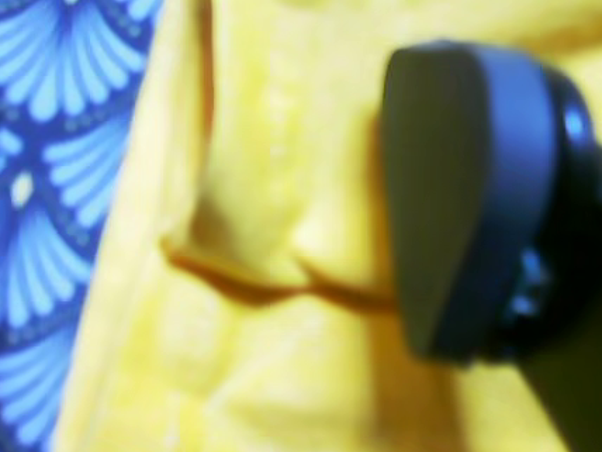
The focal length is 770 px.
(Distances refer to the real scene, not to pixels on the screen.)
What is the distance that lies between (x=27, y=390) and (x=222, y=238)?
48 mm

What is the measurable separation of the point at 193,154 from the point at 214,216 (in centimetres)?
1.3

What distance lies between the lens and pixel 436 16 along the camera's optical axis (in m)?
0.127

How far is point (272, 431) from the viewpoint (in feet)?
0.440

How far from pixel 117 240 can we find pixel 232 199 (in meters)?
0.026

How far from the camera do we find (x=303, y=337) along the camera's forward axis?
13.5 centimetres

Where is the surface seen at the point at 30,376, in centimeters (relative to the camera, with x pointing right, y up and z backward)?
(-5.0, -2.8, -13.9)

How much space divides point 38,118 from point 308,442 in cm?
7.6

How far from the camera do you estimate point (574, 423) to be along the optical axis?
0.293ft

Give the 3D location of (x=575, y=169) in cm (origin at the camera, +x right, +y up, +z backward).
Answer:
(2.7, 0.6, -8.1)

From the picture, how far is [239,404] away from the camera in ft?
0.440

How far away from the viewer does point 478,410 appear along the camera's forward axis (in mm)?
134

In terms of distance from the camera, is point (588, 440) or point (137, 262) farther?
point (137, 262)

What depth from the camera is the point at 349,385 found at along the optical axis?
135 mm

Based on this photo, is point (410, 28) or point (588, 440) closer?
point (588, 440)

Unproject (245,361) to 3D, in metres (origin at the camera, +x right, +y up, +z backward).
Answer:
(-0.010, -0.023, -0.135)

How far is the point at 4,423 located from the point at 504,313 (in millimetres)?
95

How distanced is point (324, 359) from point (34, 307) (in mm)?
54

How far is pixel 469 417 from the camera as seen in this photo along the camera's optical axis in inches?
5.26

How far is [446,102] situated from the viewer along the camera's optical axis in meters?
0.090
